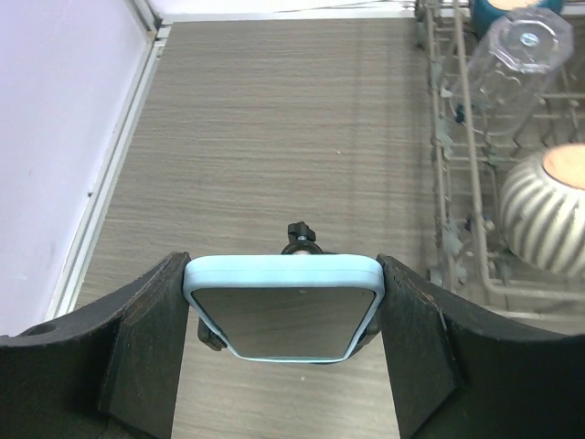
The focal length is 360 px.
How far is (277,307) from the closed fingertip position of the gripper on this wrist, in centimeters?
2.0

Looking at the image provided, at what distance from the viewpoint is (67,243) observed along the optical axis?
0.476 m

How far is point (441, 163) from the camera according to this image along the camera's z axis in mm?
323

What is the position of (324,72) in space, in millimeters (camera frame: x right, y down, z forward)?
(42, -200, 481)

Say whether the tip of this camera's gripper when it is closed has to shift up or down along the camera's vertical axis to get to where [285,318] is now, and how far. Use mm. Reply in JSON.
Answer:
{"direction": "down", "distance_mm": 21}

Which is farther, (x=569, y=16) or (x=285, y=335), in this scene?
(x=569, y=16)

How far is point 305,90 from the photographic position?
1.555 ft

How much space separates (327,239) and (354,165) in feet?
0.314

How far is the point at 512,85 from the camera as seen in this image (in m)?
0.314

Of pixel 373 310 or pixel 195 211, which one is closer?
pixel 373 310

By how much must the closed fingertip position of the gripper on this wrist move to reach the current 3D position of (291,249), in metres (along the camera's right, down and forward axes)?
(0.002, -0.002, 0.056)

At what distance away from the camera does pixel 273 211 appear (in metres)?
0.414

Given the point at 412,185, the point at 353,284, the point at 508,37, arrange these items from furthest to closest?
the point at 412,185 → the point at 508,37 → the point at 353,284

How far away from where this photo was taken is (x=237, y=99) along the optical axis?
48.3 centimetres

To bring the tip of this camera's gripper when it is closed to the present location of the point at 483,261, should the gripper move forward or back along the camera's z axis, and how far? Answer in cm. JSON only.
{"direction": "forward", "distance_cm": 5.5}

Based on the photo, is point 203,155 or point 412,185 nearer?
point 412,185

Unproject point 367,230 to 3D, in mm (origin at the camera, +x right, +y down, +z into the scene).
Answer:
(81, 9, 391)

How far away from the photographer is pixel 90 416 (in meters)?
0.070

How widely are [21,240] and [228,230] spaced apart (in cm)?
24.3

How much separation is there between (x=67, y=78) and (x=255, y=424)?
47.1 centimetres

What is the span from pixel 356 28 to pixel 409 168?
23.4 centimetres

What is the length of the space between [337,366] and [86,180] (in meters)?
0.421

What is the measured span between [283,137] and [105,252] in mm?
256

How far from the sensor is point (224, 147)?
45.6 centimetres

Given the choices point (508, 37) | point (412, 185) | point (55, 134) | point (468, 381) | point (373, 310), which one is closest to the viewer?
point (468, 381)

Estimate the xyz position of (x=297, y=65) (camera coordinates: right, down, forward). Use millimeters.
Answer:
(6, -214, 492)

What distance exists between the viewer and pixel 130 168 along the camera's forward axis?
1.521ft
